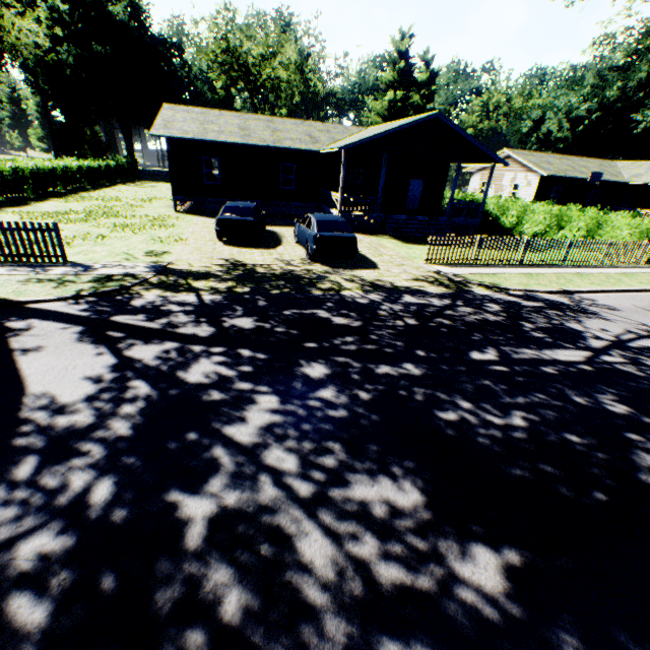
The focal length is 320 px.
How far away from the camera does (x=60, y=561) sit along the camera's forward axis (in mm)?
2959

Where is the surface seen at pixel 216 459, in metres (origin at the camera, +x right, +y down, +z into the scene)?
(-1.36, 1.69, 4.09)

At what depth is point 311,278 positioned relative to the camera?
10797 mm

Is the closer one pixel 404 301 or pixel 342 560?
pixel 342 560

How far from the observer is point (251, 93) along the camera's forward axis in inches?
2002

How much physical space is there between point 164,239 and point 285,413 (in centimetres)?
1300

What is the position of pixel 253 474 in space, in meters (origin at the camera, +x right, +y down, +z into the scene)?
(-0.86, 1.81, 3.93)

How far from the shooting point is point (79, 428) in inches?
172

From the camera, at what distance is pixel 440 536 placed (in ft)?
11.2

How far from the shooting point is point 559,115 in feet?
152

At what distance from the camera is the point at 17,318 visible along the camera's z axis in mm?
7027

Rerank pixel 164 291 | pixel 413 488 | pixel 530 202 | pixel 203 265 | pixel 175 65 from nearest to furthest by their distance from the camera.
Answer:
1. pixel 413 488
2. pixel 164 291
3. pixel 203 265
4. pixel 530 202
5. pixel 175 65

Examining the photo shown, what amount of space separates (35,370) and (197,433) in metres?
3.31

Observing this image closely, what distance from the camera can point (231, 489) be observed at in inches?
147

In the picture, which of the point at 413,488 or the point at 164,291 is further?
the point at 164,291

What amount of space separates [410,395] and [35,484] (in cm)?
511

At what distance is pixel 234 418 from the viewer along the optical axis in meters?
4.75

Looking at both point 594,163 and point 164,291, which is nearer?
point 164,291

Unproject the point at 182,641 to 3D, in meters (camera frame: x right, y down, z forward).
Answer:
(-1.11, 2.47, 2.54)

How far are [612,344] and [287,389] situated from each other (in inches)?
321

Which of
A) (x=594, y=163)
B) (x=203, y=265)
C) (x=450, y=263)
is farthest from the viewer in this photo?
(x=594, y=163)

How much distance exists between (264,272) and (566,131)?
58030 millimetres

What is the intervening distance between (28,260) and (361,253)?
12.1 metres
